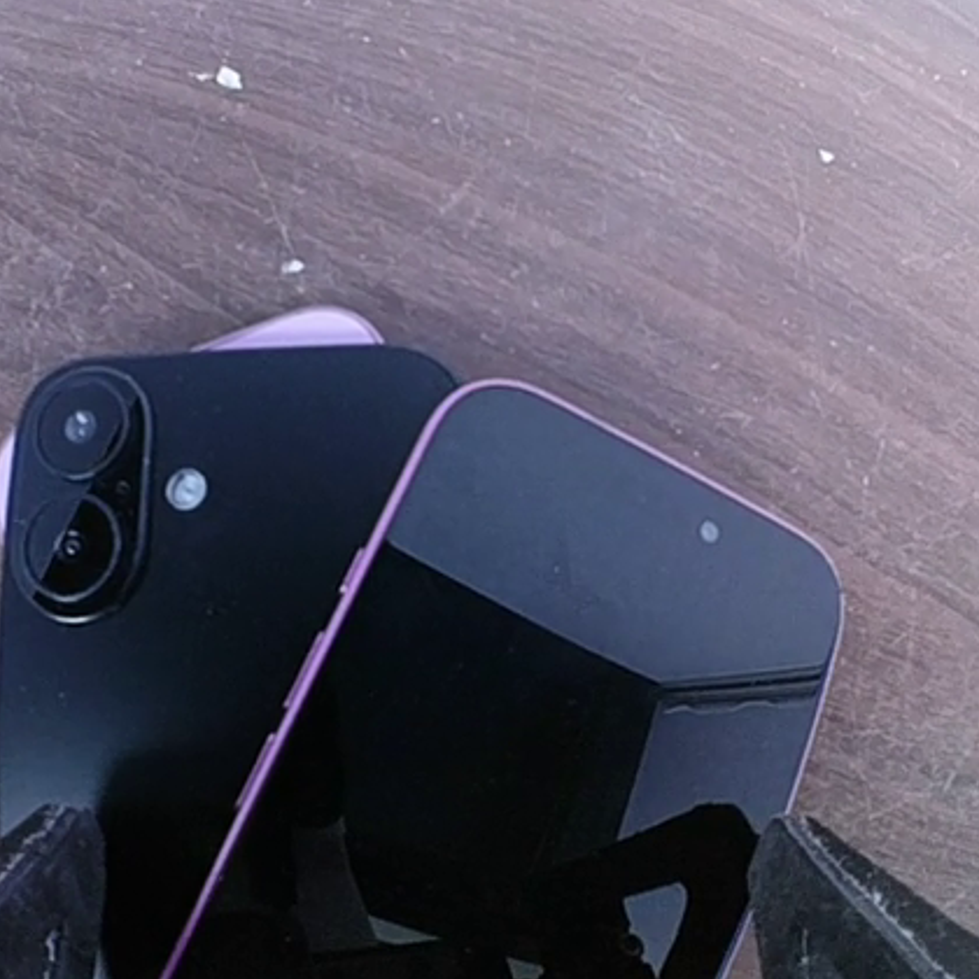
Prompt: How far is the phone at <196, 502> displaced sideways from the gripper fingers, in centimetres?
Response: left: 3.3

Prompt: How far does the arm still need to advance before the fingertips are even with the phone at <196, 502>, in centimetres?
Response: 3.5

